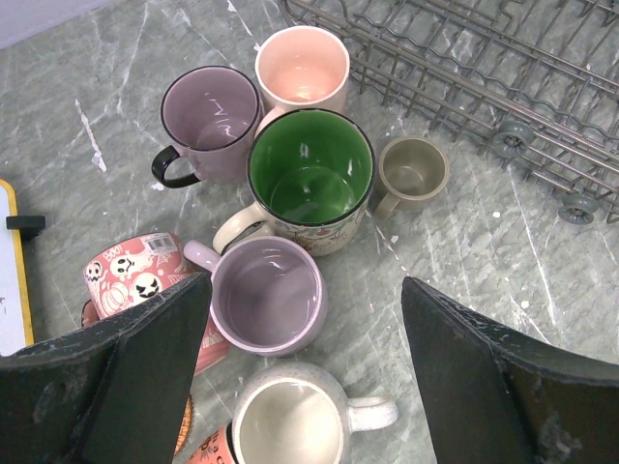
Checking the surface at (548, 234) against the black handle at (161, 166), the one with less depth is the black handle at (161, 166).
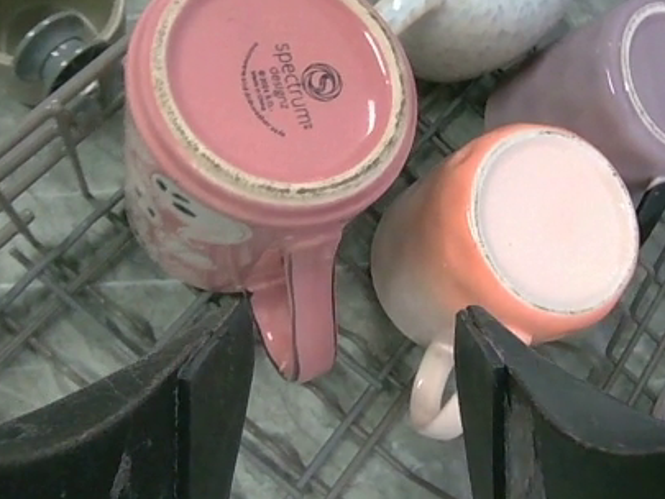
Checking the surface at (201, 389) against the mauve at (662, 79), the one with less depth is the surface at (201, 389).
